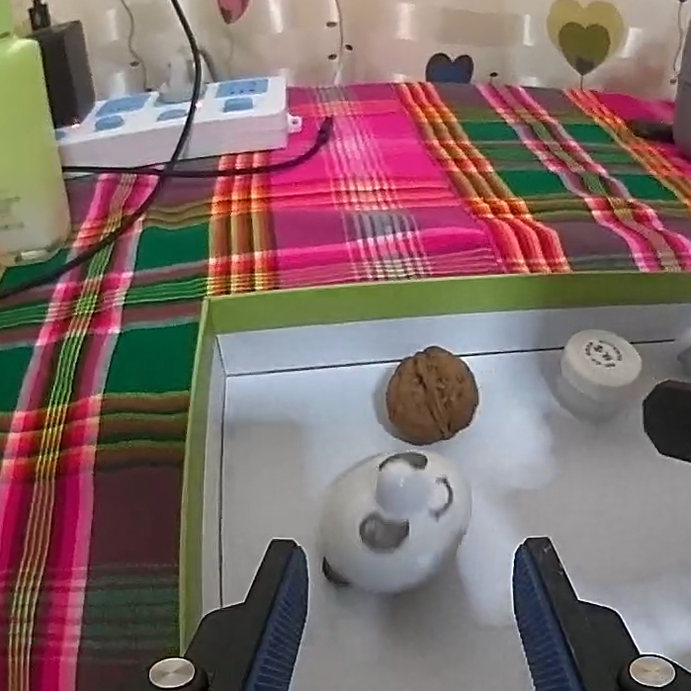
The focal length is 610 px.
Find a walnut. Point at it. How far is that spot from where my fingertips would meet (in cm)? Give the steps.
Where the fingertips would meet: at (407, 559), depth ≈ 13.1 cm
Walnut: at (434, 394), depth ≈ 17.7 cm
Ahead = object depth − fingertip depth = 17.7 − 13.1 = 4.6 cm
Right of the fingertips ≈ 0.8 cm
Down from the fingertips ≈ -3.6 cm
Straight-line distance = √(ahead² + right² + down²) = √(4.6² + 0.8² + (-3.6)²) = 5.9 cm
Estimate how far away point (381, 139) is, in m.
0.354
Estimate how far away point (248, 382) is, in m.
0.203
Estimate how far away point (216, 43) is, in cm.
40.7
